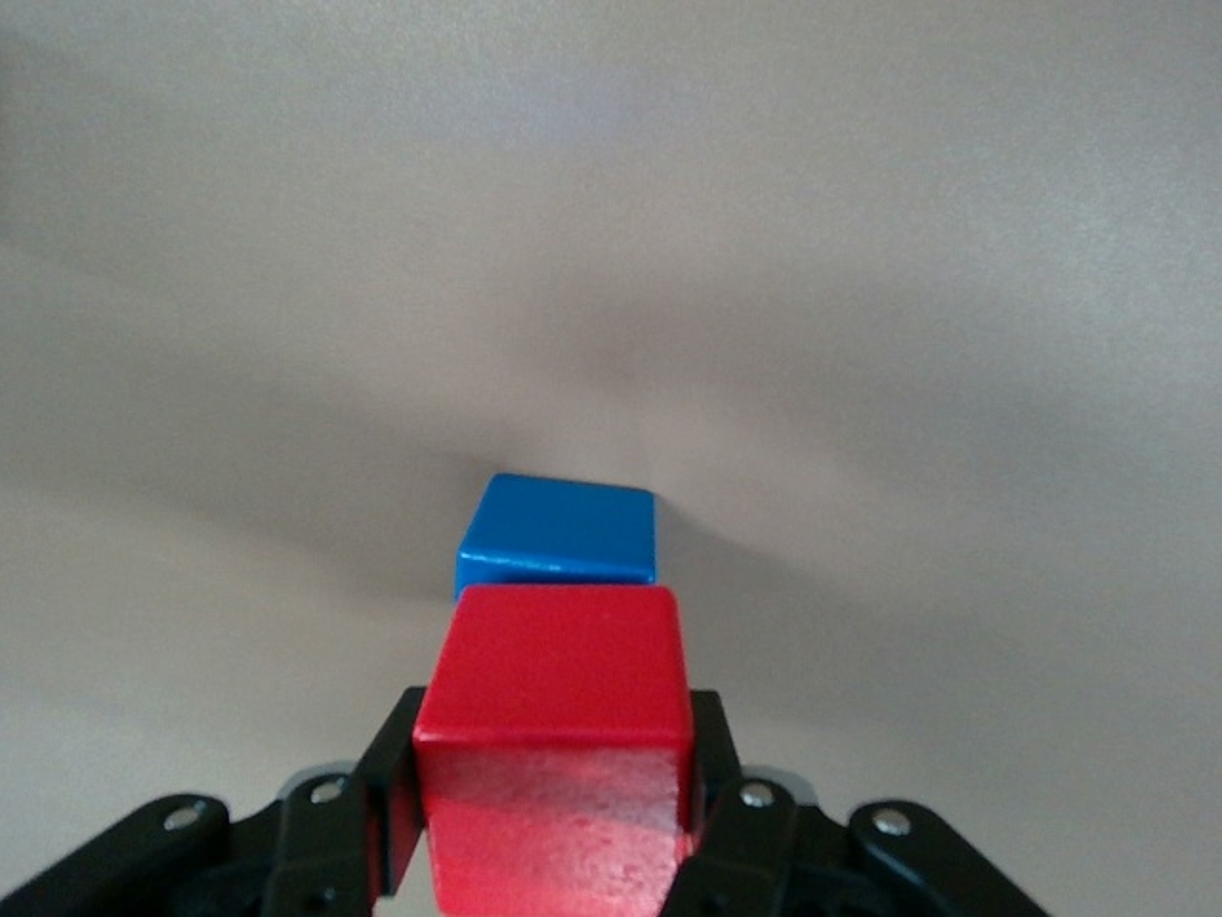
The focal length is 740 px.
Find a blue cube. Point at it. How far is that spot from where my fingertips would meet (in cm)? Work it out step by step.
Where the fingertips would meet: pixel (567, 730), depth ≈ 16.4 cm
Blue cube: pixel (556, 532), depth ≈ 19.7 cm
Ahead = object depth − fingertip depth = 19.7 − 16.4 = 3.3 cm
Right of the fingertips ≈ -0.5 cm
Down from the fingertips ≈ -4.1 cm
Distance = √(ahead² + right² + down²) = √(3.3² + (-0.5)² + (-4.1)²) = 5.3 cm
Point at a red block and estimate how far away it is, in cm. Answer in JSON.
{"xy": [552, 738], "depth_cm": 13.6}
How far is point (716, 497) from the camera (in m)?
0.225
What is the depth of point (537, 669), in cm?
15.1
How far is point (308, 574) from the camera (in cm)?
24.1
